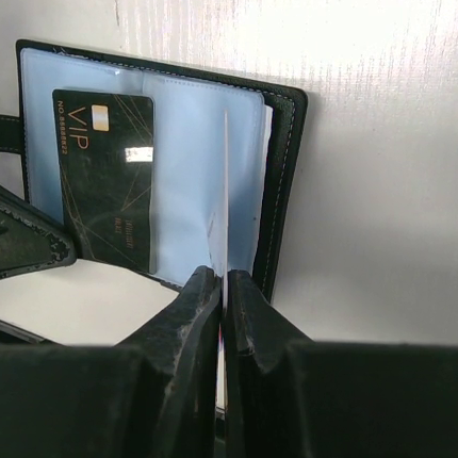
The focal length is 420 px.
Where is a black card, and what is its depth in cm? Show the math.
Location: (105, 130)
Endpoints: (103, 94), (103, 261)
Span in the image = 261 - 94 = 167 px
Physical span ≈ 8.2 cm
Depth = focal length × physical span / span in the image = 420 × 8.2 / 167 = 20.6 cm
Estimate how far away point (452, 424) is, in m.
0.030
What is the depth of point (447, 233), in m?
0.145
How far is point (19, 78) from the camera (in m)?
0.217
